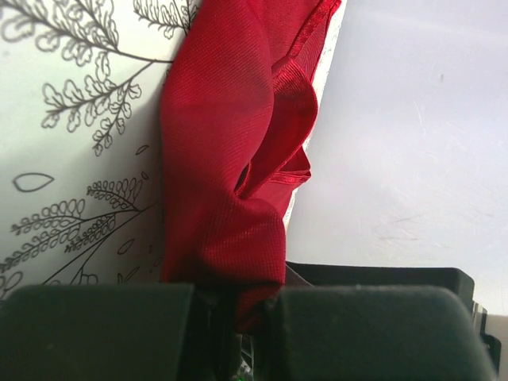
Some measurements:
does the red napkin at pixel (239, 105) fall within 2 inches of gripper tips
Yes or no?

no

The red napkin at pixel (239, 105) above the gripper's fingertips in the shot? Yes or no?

yes

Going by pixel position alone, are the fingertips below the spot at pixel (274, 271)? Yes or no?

no

